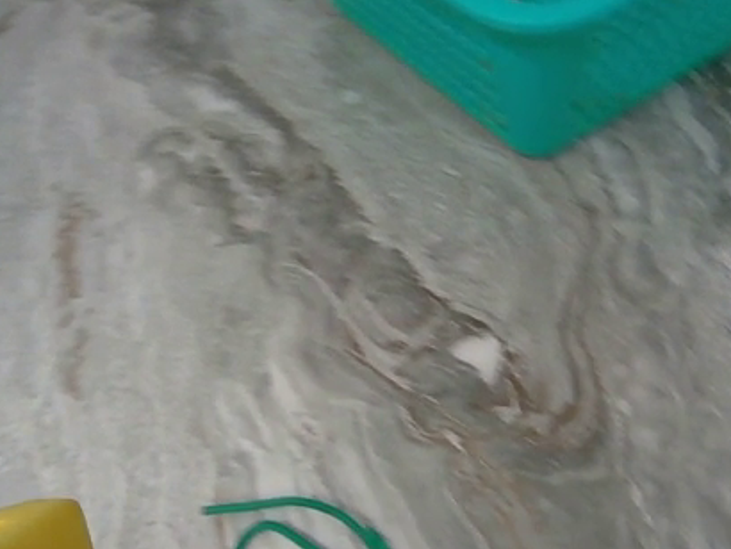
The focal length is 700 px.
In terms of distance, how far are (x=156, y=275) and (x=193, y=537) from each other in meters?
0.124

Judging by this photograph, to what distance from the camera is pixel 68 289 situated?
1.072ft

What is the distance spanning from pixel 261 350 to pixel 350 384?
0.042 metres

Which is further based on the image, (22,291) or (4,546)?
(22,291)

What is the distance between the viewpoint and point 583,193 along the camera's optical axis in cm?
31.6

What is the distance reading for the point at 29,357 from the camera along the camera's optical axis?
306mm

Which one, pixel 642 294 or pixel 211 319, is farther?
pixel 211 319

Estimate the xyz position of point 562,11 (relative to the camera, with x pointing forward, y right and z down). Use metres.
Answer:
(0.228, 0.066, -0.089)

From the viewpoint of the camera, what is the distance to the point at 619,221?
0.303 metres

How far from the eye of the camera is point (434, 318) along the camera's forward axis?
0.942 feet

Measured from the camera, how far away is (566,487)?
0.773 feet

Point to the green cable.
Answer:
(293, 503)

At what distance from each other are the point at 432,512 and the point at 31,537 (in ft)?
0.565

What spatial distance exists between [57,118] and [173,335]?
0.183 metres

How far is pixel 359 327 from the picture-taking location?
0.951 feet

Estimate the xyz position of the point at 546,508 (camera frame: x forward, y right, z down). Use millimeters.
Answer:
(233, 62, 80)

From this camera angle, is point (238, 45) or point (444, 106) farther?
point (238, 45)

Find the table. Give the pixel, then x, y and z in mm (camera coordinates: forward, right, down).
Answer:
[120,282], at (325, -110, 3)

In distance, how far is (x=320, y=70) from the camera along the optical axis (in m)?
0.403
